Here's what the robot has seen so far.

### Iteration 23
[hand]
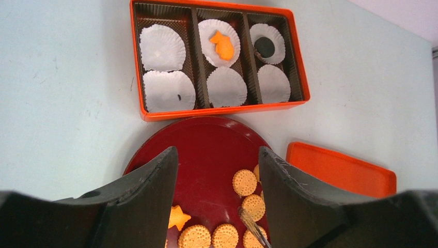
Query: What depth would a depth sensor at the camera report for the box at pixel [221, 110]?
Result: Looks like 0.379 metres.

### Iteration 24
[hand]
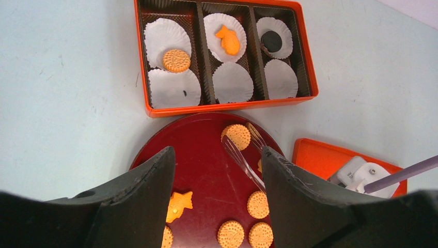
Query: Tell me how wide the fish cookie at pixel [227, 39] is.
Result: Around 0.036 metres across.
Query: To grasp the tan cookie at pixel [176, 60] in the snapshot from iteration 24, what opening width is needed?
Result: Around 0.049 metres, I'd say.

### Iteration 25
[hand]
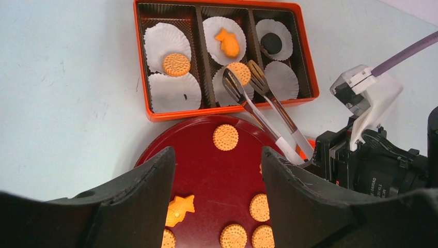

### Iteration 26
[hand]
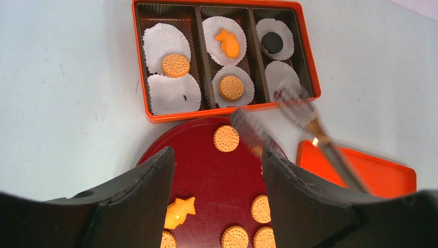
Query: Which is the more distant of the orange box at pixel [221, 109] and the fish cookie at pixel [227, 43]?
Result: Looks like the fish cookie.

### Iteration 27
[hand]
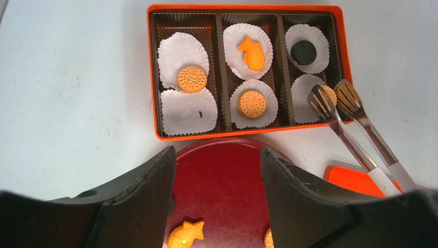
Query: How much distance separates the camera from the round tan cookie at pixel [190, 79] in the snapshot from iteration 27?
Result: Depth: 0.355 metres.
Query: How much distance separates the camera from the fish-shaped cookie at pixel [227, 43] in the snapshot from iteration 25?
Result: 0.428 metres or so.
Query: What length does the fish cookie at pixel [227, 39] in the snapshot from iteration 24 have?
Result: around 0.063 metres
